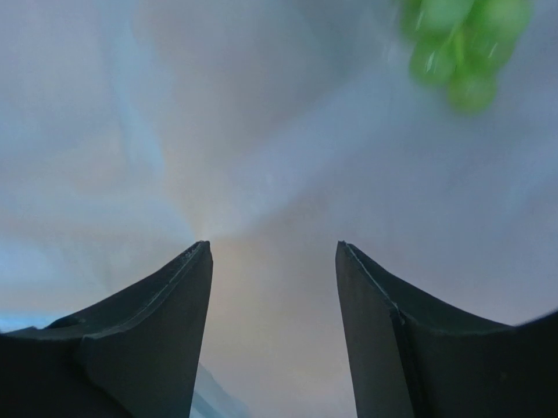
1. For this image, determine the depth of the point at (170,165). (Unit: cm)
~19 centimeters.
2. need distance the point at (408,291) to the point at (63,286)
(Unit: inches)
~8 inches.
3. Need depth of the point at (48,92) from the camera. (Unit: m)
~0.19 meters.
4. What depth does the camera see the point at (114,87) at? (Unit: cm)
~18 centimeters.
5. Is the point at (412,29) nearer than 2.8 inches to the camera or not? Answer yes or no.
No.
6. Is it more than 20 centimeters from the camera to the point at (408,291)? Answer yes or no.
No.
